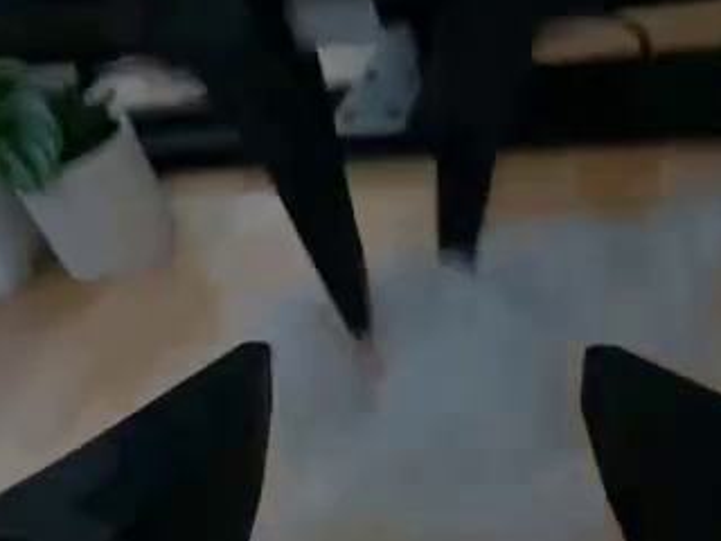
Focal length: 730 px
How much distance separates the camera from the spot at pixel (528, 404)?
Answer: 29.1 cm
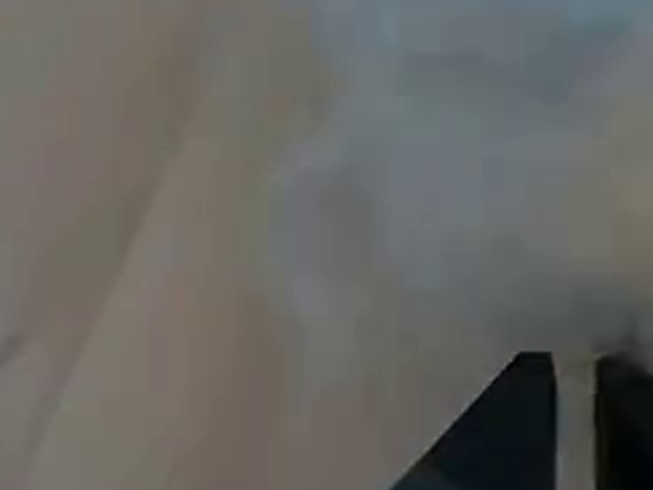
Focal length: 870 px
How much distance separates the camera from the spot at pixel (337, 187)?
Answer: 19.4 cm
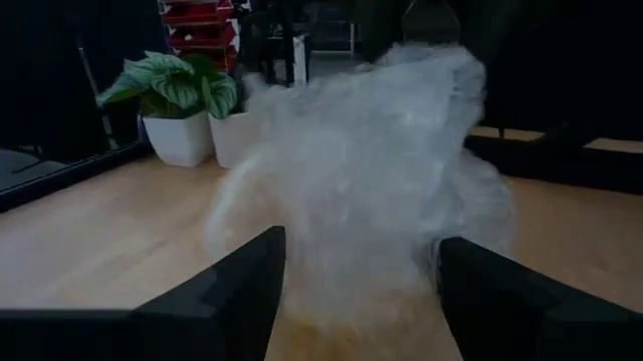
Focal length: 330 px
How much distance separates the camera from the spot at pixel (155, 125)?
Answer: 41.8 cm
